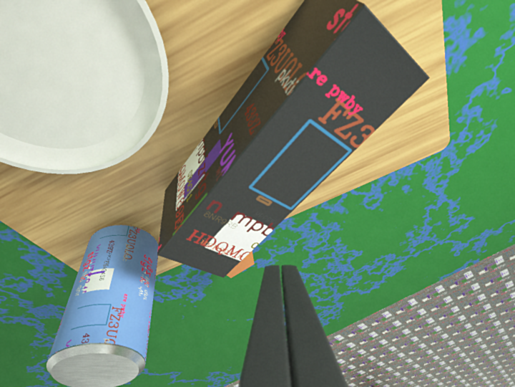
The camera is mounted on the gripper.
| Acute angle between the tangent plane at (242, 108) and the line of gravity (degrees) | 0° |
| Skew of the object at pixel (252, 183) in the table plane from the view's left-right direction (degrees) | 52° |
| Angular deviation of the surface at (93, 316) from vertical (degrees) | 0° |
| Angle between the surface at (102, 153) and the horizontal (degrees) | 29° |
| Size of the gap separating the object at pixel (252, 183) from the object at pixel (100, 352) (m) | 0.050 m |
